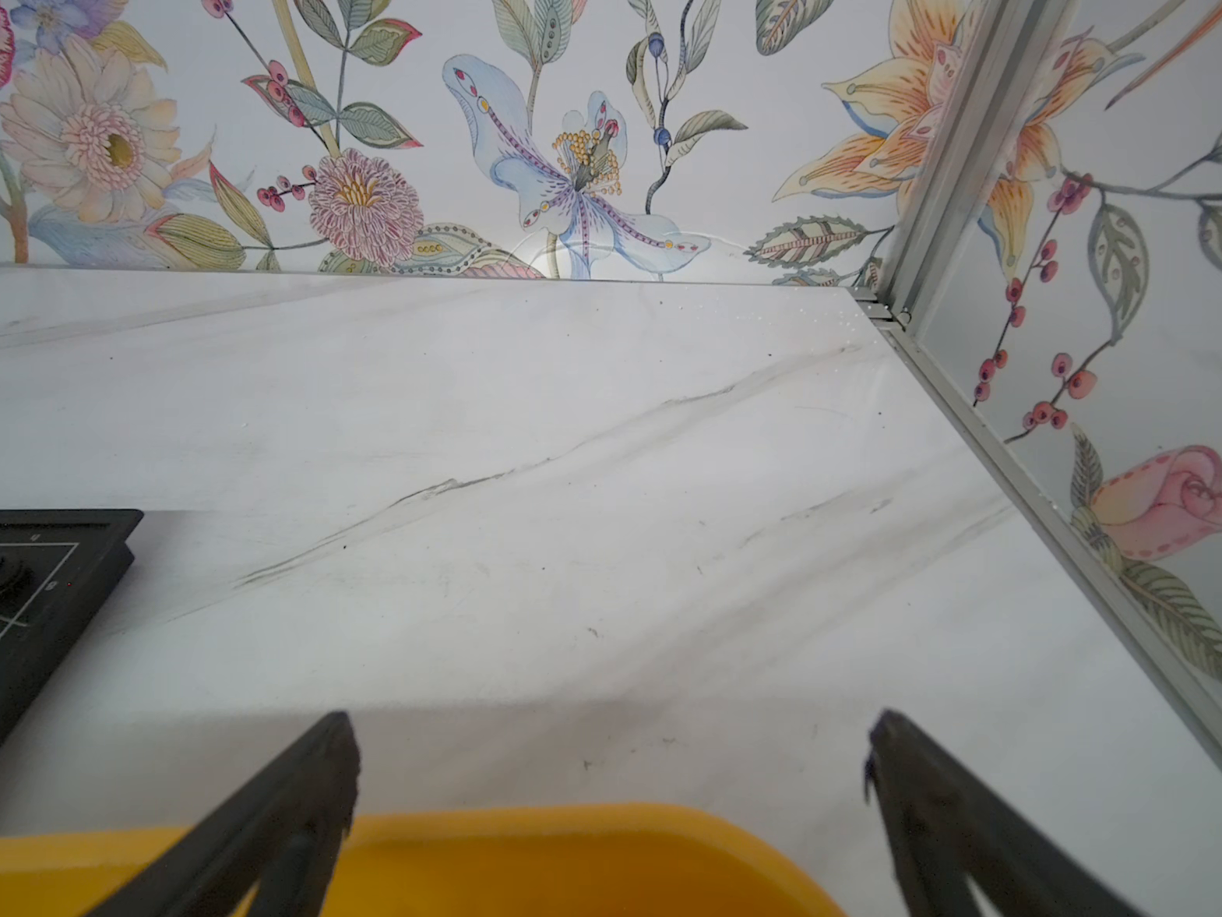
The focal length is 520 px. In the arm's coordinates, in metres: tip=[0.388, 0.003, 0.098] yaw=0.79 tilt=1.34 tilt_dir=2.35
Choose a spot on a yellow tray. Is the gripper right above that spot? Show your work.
Yellow tray: at (584, 868)
Spot straight below the gripper: (589, 879)
Error right in the image: about -0.002 m
Error up in the image: about -0.011 m, ignoring height (the point only appears above the landing spot because of the viewpoint)
Image right, in the arm's axes = (cos(yaw), sin(yaw)) = (cos(0.79), sin(0.79)) = (0.704, 0.710)
Image up, in the arm's axes = (-sin(yaw), cos(yaw)) = (-0.710, 0.704)
Move = error right * image right + error up * image up = -0.002 * (0.704, 0.710) + (-0.011) * (-0.710, 0.704) = (0.006, -0.009) m
Goal = tip + move = (0.388, 0.003) + (0.006, -0.009) = (0.394, -0.006) m
Length of the move = sqrt(0.006^2 + (-0.009)^2) = 0.011 m
Lined up (within 0.02 m)? 0.011 < 0.02, so yes
